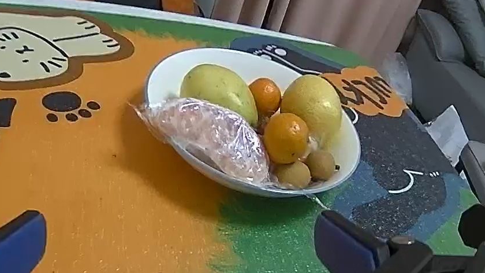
Q: can you tell me if the white plate at x=162, y=85 is down or up from the plastic bag at x=213, y=132 in the picture?
[A] down [B] up
A: B
Q: which direction does the white plate at x=162, y=85 have to move sideways to be centered in the pic?
[A] right [B] left
A: A
Q: Is the plastic bag at x=213, y=132 under 1.2 inches across?
[A] No [B] Yes
A: A
Q: Moving the white plate at x=162, y=85 toward the bigger yellow fruit at x=313, y=99: is that a move to the left or to the right in this view?
[A] right [B] left
A: A
Q: With the bigger yellow fruit at x=313, y=99 as the goal, is the required motion of the plastic bag at x=213, y=132 to the left or to the right in the image?
[A] right [B] left
A: A
